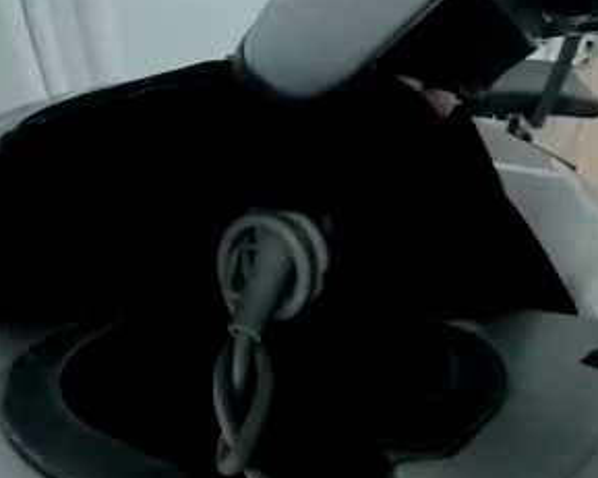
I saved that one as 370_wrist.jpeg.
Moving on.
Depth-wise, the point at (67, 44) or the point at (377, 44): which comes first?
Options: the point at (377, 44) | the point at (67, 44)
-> the point at (377, 44)
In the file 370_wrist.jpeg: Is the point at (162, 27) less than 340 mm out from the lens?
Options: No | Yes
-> No
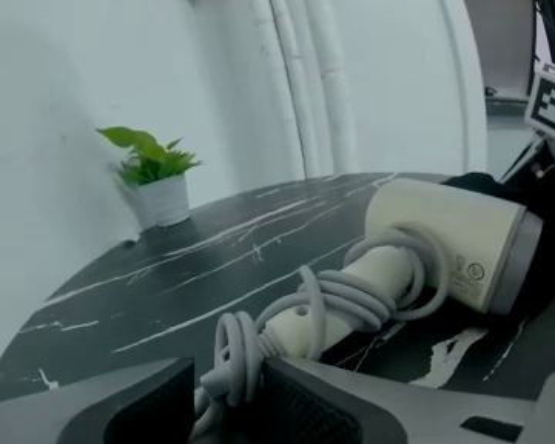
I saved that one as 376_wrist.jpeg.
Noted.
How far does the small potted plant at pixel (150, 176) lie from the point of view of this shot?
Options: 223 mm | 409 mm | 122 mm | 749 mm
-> 409 mm
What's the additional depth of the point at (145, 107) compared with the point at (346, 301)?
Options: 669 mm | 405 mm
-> 405 mm
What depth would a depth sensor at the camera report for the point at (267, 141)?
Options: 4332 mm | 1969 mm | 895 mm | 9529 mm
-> 895 mm
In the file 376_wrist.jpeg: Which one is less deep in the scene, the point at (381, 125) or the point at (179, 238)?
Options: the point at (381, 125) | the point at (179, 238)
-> the point at (179, 238)
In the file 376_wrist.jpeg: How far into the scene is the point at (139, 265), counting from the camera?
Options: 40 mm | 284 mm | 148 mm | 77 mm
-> 284 mm
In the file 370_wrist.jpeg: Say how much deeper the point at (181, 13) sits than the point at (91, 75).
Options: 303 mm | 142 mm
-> 142 mm
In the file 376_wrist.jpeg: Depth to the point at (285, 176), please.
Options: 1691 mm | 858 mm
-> 858 mm
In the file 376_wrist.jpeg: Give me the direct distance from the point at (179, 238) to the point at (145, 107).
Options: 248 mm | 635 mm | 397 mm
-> 397 mm
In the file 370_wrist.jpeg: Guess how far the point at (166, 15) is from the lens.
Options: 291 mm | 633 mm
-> 633 mm
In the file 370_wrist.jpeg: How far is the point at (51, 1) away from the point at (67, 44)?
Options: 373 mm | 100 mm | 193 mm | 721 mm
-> 100 mm
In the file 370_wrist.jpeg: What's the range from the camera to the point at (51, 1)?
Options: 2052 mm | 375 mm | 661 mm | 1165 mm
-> 375 mm
